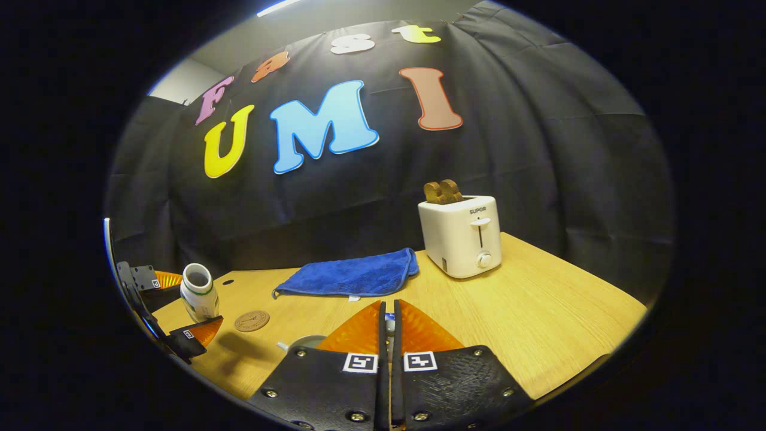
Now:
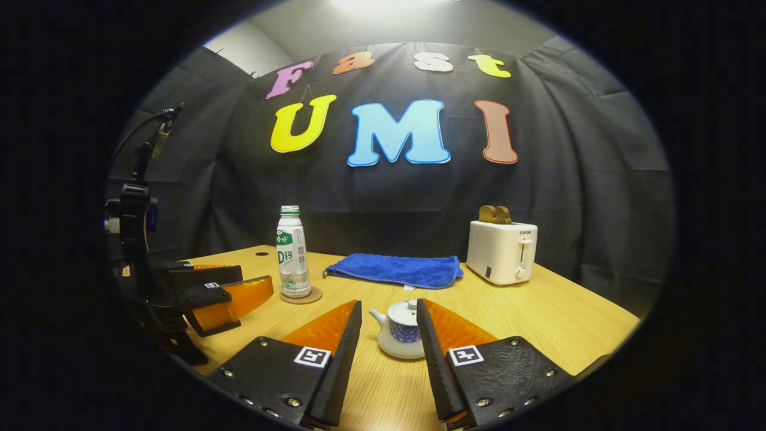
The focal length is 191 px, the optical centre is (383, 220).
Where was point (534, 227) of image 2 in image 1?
[490, 200]
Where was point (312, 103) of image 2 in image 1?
[233, 118]
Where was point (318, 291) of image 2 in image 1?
[265, 315]
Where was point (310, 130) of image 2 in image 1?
[234, 147]
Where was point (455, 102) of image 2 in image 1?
[377, 77]
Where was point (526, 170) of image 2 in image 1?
[475, 132]
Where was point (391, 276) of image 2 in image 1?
[334, 288]
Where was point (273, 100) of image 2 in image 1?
[202, 125]
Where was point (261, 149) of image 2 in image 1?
[200, 178]
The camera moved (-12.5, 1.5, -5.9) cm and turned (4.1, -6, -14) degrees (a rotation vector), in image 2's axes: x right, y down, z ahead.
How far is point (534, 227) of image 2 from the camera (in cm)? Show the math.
In image 1: (490, 200)
Lens distortion: too large to triangulate
Depth by eye ≈ 34.9 cm
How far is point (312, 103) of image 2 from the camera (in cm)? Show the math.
In image 1: (233, 118)
Lens distortion: too large to triangulate
Depth by eye ≈ 65.2 cm
